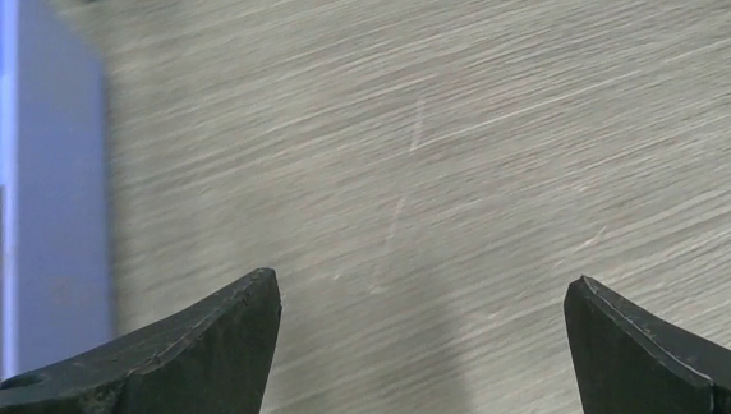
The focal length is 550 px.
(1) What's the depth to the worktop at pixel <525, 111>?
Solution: 264 millimetres
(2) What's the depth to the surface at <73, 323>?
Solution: 213 millimetres
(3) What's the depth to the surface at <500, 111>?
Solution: 265 millimetres
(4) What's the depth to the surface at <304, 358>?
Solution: 236 millimetres
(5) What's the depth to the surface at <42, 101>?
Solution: 218 millimetres
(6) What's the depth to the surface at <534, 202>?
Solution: 250 millimetres
